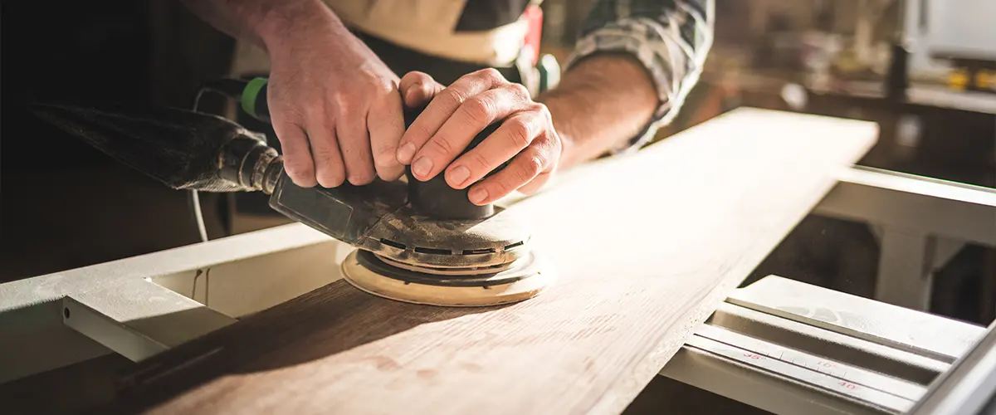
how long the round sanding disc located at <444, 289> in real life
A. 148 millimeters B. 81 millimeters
A.

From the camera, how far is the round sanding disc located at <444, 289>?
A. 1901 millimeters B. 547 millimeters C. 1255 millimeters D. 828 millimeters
D.

